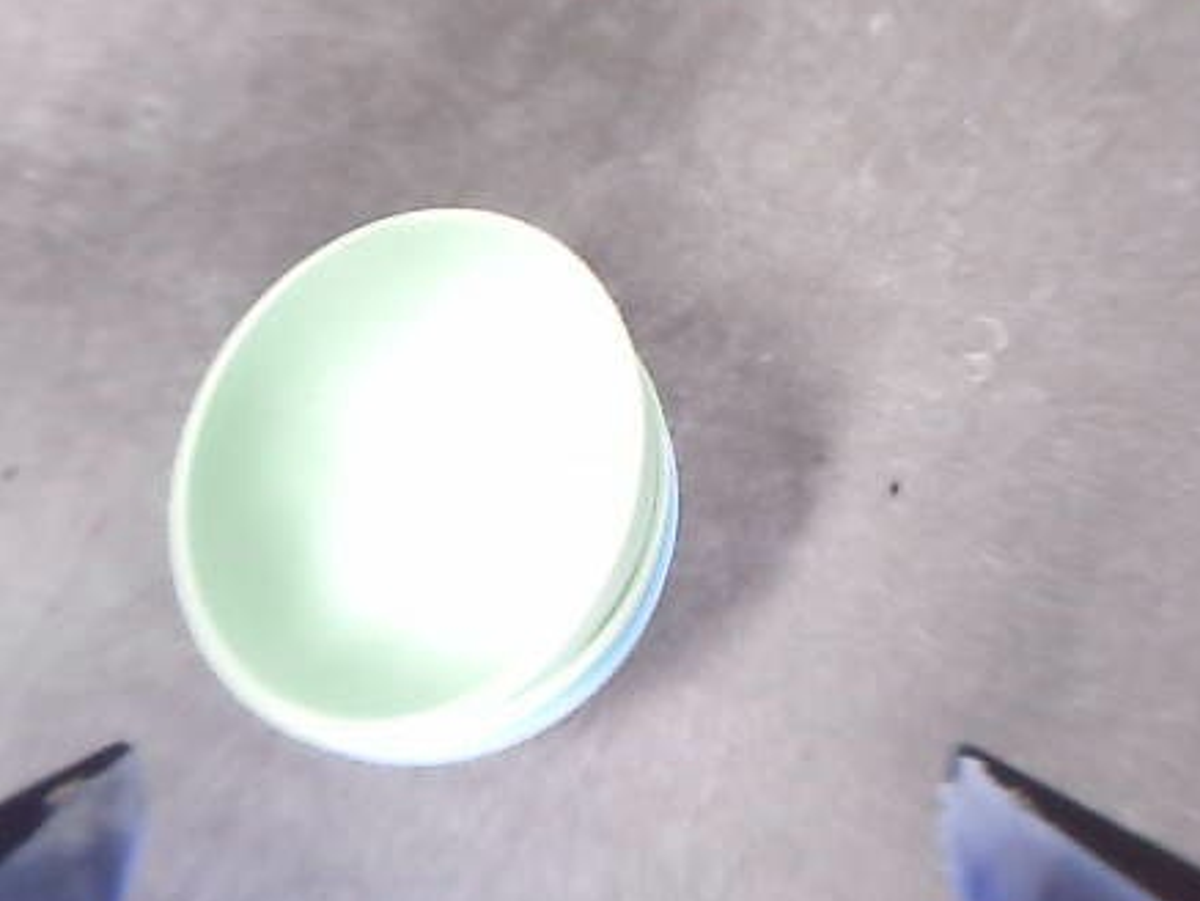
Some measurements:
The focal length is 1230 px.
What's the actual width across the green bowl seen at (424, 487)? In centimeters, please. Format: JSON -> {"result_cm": 13}
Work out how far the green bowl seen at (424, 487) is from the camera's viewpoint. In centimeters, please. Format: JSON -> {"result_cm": 37}
